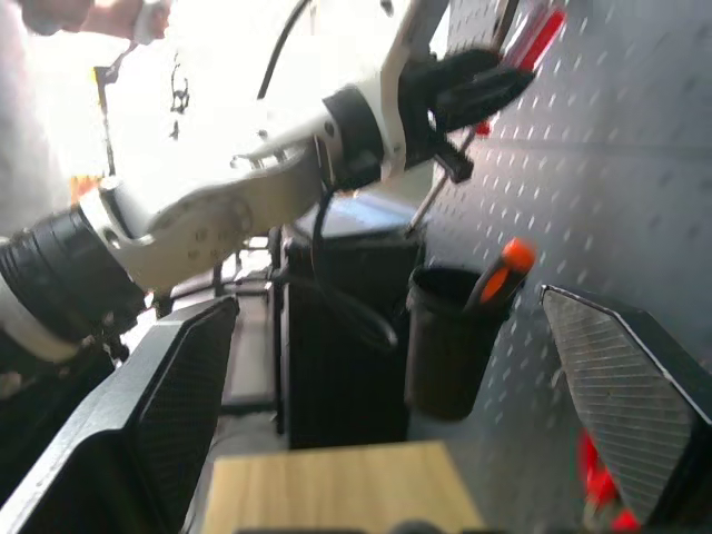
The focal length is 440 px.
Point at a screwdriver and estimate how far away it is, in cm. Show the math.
Position in the image: (505, 275)
Opposite edges: (479, 306), (529, 244)
Size in the image = √((529 − 479)² + (306 − 244)²) = 80 px
True size ≈ 5.6 cm
Distance = focal length × true size ÷ size in the image = 440 × 5.6 ÷ 80 = 30.8 cm
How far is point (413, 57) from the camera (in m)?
0.223
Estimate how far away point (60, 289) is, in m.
0.209
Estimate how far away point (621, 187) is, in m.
0.272
